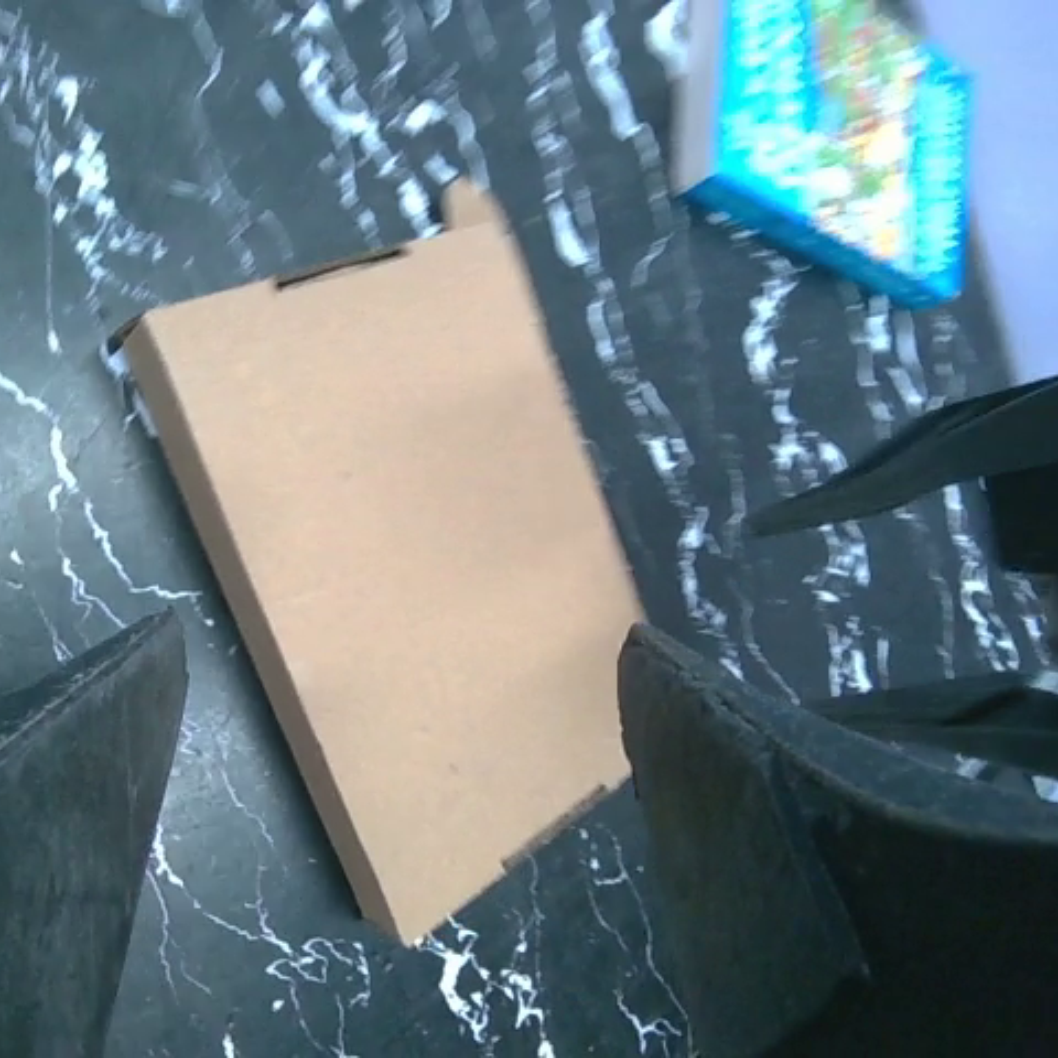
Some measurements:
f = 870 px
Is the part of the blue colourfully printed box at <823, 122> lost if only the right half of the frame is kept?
no
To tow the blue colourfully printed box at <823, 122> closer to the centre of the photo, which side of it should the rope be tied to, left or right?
left
